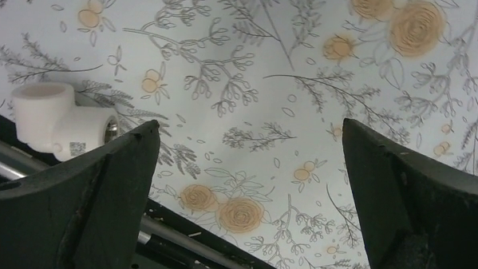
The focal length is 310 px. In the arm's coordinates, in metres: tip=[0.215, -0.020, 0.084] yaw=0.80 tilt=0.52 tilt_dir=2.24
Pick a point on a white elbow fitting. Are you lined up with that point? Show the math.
White elbow fitting: pixel (64, 129)
Going straight down, the gripper lands at: (243, 79)
Gap right in the image ≈ -0.112 m
Gap up in the image ≈ -0.018 m
Image right, in the arm's axes = (cos(yaw), sin(yaw)) = (cos(0.80), sin(0.80)) = (0.697, 0.717)
Image up, in the arm's axes = (-sin(yaw), cos(yaw)) = (-0.717, 0.697)
Move = gap right × image right + gap up × image up = -0.112 × (0.697, 0.717) + (-0.018) × (-0.717, 0.697) = (-0.065, -0.093) m
Target = tip + move = (0.215, -0.020) + (-0.065, -0.093) = (0.150, -0.113) m
Length of the move = √((-0.065)² + (-0.093)²) = 0.113 m
Lined up (within 0.02 m)? 0.113 ≥ 0.02, so no
